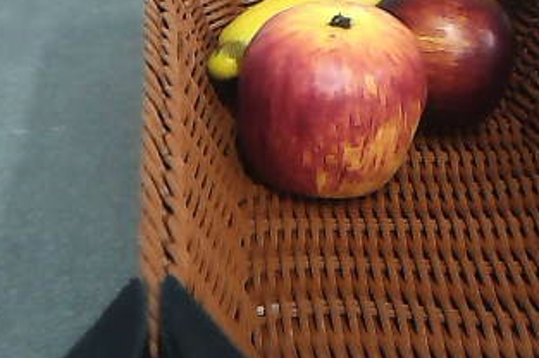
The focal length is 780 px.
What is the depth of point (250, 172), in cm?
31.8
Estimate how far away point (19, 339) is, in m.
0.262
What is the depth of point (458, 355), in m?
0.245
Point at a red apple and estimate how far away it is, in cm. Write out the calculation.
Pixel: (331, 85)
Edges: (332, 0), (332, 197)
Apparent size = 197 - 0 = 197 px
Real size ~ 7.4 cm
Depth = focal length * real size / apparent size = 780 * 7.4 / 197 = 29.3 cm
